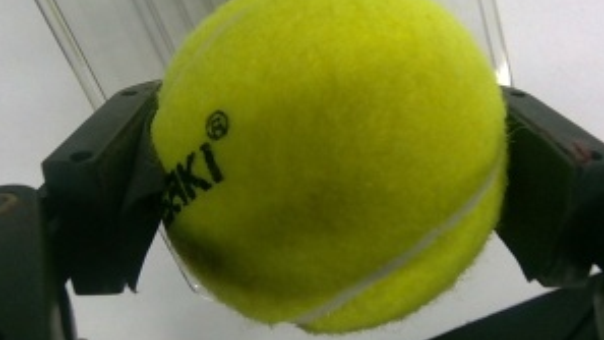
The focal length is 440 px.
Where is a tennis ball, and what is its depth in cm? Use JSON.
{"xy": [326, 129], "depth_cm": 6.4}
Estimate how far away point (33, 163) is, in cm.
17.8
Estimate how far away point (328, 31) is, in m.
0.065
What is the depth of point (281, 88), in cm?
6.4
